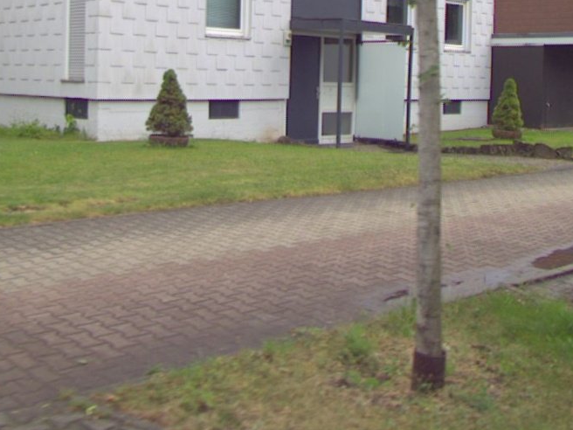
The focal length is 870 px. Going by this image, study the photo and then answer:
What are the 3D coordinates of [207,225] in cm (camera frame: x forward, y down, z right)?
(784, 9, -72)

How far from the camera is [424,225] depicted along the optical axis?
8304 mm

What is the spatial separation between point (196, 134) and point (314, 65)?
365 centimetres

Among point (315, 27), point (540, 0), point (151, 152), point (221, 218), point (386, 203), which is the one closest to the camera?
point (221, 218)

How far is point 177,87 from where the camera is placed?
1331 centimetres

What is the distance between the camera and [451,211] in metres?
9.25

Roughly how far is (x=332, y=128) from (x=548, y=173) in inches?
309

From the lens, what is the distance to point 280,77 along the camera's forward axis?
17.9m

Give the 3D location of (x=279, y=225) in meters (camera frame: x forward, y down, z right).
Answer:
(7.97, 0.09, -0.07)

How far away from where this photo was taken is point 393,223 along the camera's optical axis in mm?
8417

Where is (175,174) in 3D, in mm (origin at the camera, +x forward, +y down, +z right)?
(10480, -471, -1363)

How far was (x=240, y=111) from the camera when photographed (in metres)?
17.3

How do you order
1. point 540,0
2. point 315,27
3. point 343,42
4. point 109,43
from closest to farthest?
point 109,43
point 315,27
point 343,42
point 540,0

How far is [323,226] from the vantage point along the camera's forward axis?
799 centimetres

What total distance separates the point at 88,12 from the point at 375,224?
28.0 ft

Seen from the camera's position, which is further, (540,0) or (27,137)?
(540,0)

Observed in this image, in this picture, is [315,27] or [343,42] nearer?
[315,27]

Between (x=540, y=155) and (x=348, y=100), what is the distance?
4.71 meters

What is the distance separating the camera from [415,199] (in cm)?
999

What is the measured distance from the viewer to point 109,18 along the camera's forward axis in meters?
14.7

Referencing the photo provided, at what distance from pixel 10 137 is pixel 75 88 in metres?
1.41

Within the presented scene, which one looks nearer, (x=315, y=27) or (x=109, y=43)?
(x=109, y=43)

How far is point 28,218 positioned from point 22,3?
9.89m
